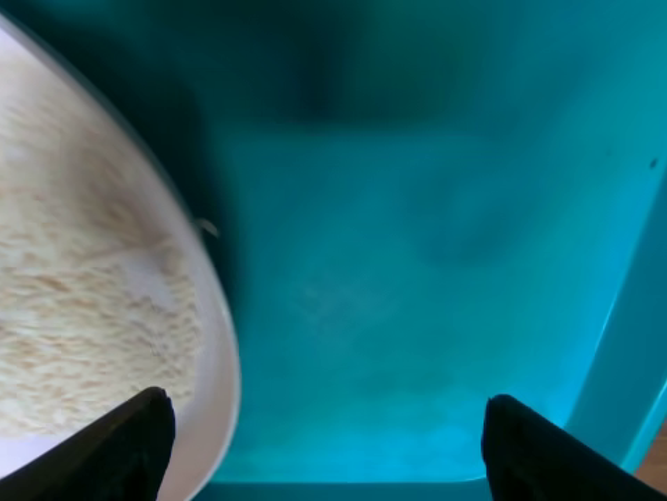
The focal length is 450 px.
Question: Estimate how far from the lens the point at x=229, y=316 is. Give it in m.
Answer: about 0.113 m

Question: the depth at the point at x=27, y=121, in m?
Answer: about 0.089 m

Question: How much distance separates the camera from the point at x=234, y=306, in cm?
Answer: about 12.1 cm

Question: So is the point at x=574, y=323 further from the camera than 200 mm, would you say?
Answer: no

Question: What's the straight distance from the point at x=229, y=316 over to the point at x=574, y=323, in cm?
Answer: about 9.4 cm

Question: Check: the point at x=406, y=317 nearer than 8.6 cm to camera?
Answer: no

